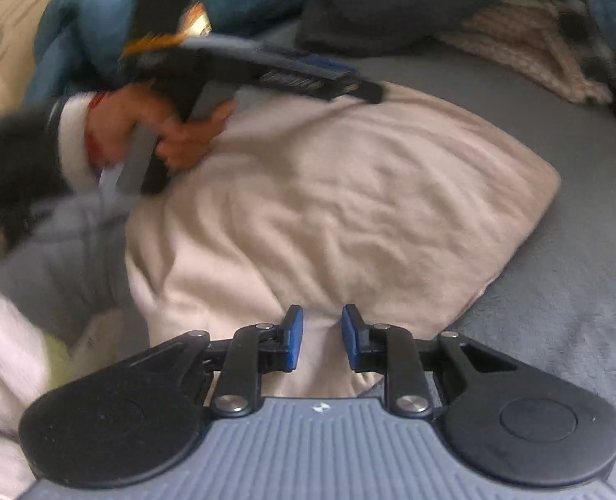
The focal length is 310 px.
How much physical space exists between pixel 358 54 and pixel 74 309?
0.453 m

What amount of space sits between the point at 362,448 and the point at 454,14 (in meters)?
0.366

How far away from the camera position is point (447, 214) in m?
0.149

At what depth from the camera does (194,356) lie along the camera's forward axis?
2.94 inches

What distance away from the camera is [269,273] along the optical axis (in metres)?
0.161

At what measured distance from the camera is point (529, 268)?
15.0cm

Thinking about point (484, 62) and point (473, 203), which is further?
point (484, 62)

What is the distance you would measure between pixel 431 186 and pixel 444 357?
107mm

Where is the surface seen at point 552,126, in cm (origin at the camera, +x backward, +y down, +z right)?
(-19.7, -11.1, 22.0)

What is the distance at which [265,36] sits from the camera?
0.481 m

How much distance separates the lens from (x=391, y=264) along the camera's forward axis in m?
0.148

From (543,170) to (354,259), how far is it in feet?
0.426

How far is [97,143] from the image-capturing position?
187 mm

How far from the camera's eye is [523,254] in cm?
15.6

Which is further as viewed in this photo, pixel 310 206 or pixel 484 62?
pixel 484 62

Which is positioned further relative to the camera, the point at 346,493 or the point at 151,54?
the point at 151,54

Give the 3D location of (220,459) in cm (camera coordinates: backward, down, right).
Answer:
(-4.1, 3.5, -1.5)

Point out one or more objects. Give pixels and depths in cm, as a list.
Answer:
- grey bed (584, 183): 16.1 cm
- beige garment (349, 200): 16.4 cm
